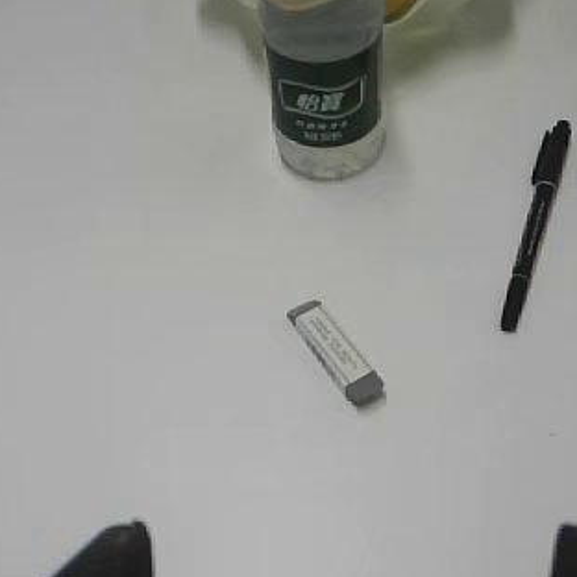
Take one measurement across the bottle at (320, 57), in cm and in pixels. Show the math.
Actual span ~ 5.4 cm
Edge pixels: (267, 57), (380, 57)
Span in the image = 380 - 267 = 113 px
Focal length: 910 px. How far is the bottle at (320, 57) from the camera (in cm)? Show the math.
Distance = focal length * actual span / span in the image = 910 * 5.4 / 113 = 43.5 cm
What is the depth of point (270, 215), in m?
0.474
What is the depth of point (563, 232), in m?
0.455
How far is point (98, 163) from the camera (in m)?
0.505
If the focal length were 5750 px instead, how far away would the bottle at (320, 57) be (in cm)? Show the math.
Distance = focal length * actual span / span in the image = 5750 * 5.4 / 113 = 274.8 cm
